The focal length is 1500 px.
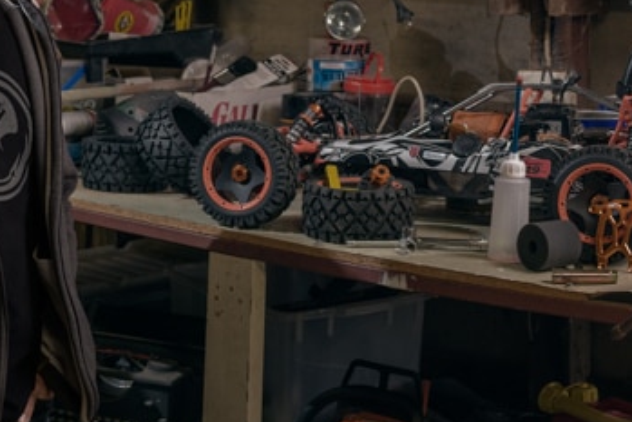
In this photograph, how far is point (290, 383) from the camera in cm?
349

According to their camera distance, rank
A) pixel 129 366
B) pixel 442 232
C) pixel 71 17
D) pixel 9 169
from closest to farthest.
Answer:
pixel 9 169 < pixel 442 232 < pixel 129 366 < pixel 71 17

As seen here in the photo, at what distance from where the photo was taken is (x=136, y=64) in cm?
398

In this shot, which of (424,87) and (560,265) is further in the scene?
(424,87)

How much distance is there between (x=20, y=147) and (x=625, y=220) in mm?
1007

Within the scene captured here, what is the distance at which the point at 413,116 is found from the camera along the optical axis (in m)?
3.41

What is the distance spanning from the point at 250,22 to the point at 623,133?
1882mm

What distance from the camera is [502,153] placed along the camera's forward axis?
9.25 ft

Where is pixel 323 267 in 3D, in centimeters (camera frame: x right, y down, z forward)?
(1, 10, 269)

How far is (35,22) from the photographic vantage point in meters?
2.29

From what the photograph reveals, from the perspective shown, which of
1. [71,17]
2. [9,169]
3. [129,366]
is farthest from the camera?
[71,17]

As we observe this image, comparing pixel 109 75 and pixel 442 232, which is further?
pixel 109 75

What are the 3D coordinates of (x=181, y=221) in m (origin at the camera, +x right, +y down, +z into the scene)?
(-0.26, 0.02, 2.88)

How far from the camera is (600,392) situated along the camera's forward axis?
3.92 m

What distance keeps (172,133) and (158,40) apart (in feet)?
2.47

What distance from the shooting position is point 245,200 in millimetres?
2874

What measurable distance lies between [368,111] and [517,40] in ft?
1.94

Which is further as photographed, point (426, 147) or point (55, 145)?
point (426, 147)

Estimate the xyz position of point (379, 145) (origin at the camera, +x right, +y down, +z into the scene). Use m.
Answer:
(0.12, -0.13, 2.92)

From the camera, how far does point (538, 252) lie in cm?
248

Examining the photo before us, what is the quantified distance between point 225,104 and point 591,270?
1356mm

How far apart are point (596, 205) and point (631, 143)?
22cm

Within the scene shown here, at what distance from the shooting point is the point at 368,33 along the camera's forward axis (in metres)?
4.18
